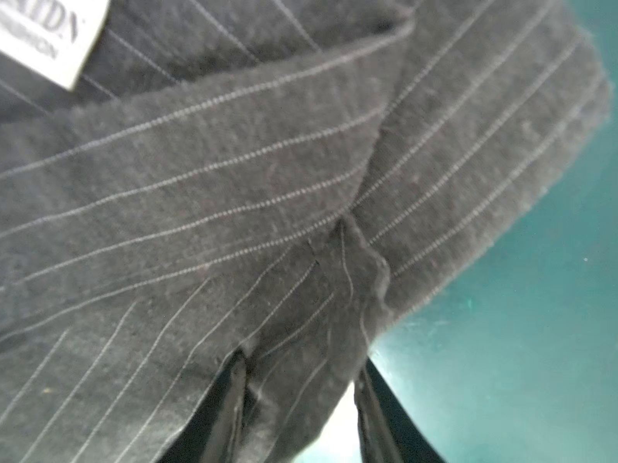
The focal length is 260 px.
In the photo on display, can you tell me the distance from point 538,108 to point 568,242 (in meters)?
0.049

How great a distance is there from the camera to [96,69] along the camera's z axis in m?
0.062

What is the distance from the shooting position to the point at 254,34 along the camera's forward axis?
0.065m

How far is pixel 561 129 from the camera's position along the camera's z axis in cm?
8.0

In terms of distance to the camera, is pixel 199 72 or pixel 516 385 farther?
pixel 516 385

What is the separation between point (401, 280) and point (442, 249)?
1.6cm

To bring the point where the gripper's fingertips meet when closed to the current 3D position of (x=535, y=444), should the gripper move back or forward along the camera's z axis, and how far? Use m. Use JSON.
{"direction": "forward", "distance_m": 0.023}

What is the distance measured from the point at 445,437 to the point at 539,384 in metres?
0.044

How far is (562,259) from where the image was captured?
0.098 meters

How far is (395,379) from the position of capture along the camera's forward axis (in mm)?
108

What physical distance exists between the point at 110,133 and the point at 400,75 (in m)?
0.078

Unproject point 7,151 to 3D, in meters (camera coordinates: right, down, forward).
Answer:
(-0.073, -0.018, 0.059)

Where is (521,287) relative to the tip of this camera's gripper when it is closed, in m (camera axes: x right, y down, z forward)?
(0.083, -0.030, 0.005)

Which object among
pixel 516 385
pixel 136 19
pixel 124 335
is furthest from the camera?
pixel 516 385

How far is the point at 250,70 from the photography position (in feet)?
0.204

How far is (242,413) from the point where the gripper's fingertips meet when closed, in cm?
2.3

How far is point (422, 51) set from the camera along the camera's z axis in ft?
0.233

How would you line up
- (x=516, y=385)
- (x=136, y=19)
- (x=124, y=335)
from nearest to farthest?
1. (x=136, y=19)
2. (x=124, y=335)
3. (x=516, y=385)

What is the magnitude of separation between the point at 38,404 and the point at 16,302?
0.037 meters

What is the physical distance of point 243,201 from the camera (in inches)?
3.04

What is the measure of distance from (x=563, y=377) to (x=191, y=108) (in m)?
0.164

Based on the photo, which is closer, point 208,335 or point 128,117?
point 128,117

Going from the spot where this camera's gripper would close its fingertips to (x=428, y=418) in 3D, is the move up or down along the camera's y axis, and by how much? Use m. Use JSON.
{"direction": "down", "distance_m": 0.025}

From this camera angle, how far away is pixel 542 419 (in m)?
0.115

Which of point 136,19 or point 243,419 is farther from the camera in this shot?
point 243,419

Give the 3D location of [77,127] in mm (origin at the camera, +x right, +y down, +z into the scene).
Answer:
(-57, -24, 61)

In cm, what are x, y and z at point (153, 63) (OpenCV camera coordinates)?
(-4.0, -4.0, 6.4)
